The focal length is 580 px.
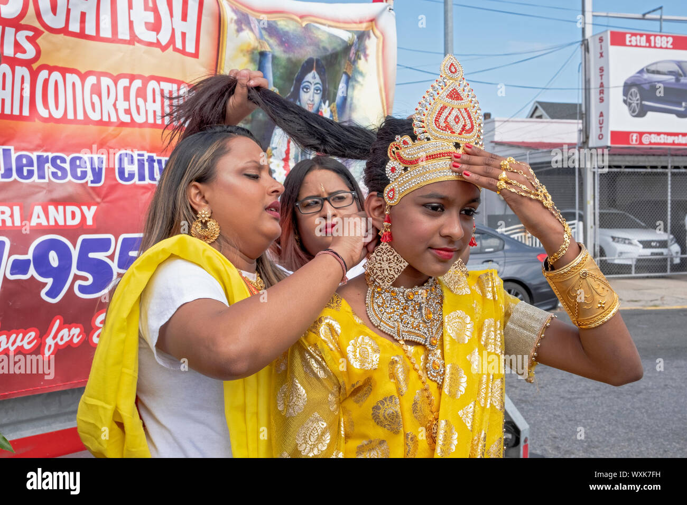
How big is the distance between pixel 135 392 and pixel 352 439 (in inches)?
24.6

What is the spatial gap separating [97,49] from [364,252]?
2.01m

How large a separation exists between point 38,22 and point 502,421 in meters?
2.63

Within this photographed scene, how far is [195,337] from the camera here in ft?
4.56

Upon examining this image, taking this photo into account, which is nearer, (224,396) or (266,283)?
(224,396)

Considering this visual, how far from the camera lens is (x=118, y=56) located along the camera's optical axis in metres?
2.96

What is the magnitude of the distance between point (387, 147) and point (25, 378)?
2.06 metres

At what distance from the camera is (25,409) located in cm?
271

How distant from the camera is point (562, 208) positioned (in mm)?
14422

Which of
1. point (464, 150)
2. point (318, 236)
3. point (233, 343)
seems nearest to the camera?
point (233, 343)

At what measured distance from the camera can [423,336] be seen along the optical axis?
1.65 m

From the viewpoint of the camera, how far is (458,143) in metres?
1.60

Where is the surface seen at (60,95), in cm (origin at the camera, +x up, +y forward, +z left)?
(76, 277, 136)

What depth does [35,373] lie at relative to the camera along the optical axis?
2697 mm

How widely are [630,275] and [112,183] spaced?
11.5 m

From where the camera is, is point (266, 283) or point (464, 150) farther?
point (266, 283)

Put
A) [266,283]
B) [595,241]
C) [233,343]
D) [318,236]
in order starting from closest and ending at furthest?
[233,343] → [266,283] → [318,236] → [595,241]

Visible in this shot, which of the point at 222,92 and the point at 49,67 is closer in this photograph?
the point at 222,92

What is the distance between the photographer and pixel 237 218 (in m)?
1.78

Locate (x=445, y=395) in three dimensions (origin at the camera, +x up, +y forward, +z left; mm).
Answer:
(-388, 1566, -276)

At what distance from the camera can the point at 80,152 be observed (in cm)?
285

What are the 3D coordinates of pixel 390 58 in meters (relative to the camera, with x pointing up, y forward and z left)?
(1.49, 4.44, -0.36)
